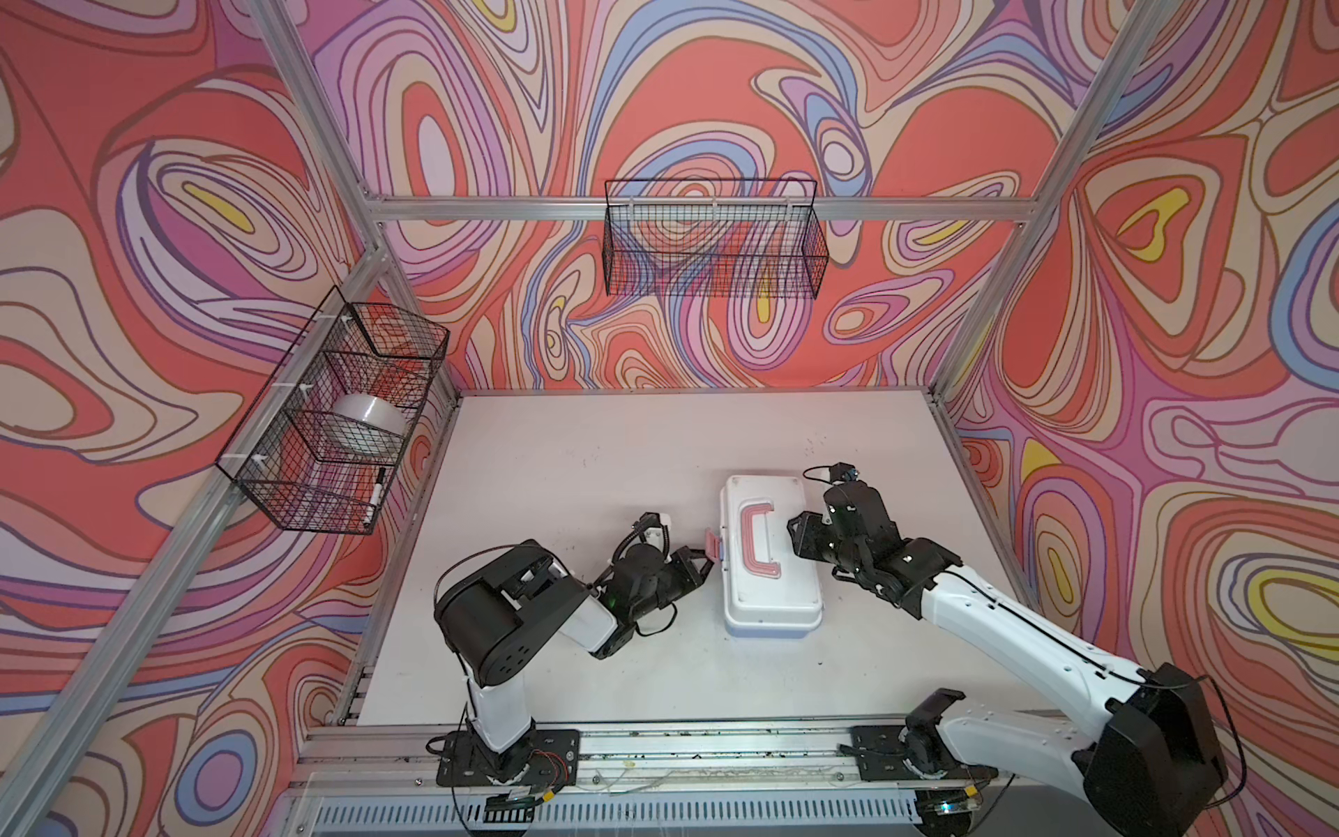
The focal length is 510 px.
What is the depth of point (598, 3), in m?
0.74
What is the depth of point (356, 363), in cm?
77.0
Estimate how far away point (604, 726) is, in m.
0.79
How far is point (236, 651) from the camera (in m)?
0.65
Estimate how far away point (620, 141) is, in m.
0.87
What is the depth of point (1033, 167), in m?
0.89
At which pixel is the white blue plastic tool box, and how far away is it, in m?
(770, 590), 0.790 m
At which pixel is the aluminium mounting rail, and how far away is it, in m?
(787, 758), 0.758 m
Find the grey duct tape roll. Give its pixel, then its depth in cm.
(380, 413), 75.1 cm
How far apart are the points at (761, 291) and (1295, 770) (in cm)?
98.9
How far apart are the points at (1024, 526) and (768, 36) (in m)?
0.96
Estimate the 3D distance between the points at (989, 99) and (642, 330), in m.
0.73
